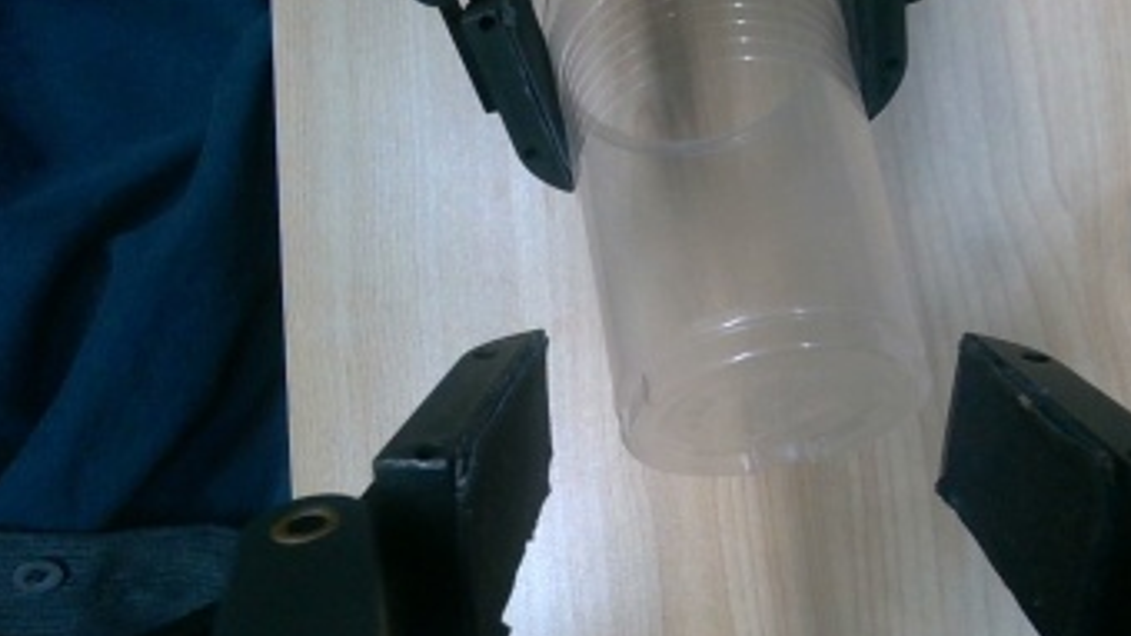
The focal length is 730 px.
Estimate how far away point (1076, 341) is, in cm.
22.4
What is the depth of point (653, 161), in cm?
11.9
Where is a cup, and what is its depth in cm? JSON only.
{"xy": [740, 224], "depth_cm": 10.7}
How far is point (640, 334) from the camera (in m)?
0.111
